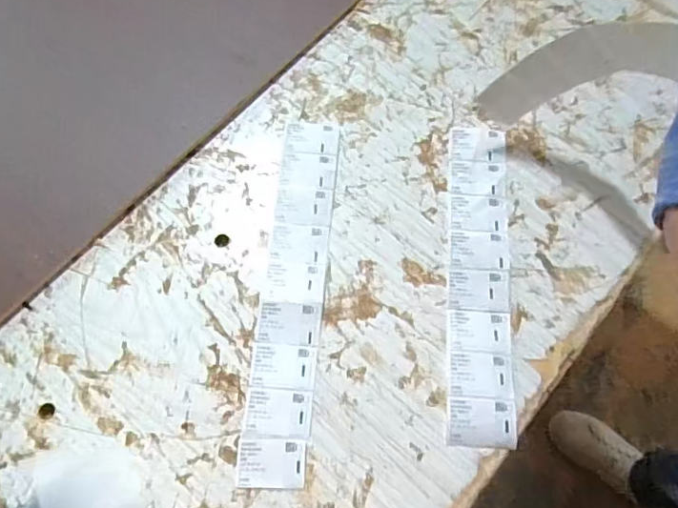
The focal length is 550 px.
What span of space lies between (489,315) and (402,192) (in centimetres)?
15.9

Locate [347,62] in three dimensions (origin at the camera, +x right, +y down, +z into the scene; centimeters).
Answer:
(1.0, -22.9, 65.7)

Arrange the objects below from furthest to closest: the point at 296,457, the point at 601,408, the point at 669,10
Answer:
the point at 601,408, the point at 669,10, the point at 296,457

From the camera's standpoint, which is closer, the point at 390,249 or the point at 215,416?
the point at 215,416

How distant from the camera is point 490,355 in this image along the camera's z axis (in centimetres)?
52.2

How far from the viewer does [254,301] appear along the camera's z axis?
542 millimetres

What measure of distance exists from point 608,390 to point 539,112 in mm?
946

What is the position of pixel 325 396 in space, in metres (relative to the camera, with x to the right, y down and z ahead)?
(-0.012, 0.133, 0.510)

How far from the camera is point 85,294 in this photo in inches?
21.59

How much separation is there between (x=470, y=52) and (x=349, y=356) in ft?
1.307

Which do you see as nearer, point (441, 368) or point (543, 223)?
point (441, 368)

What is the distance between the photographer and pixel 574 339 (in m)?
0.532

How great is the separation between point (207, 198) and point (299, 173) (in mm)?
102

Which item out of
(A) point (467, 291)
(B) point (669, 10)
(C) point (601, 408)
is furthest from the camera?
(C) point (601, 408)

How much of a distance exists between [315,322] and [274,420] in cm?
9.9

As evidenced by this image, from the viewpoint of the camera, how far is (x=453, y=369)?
1.688 feet

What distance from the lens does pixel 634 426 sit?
128.9 cm

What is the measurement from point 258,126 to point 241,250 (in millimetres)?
152

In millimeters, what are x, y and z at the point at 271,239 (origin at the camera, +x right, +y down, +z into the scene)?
(-70, -15, 569)

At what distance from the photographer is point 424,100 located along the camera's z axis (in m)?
0.636

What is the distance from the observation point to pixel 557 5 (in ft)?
2.257

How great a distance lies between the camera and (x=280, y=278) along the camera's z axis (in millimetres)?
550

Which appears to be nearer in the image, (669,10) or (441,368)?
(441,368)
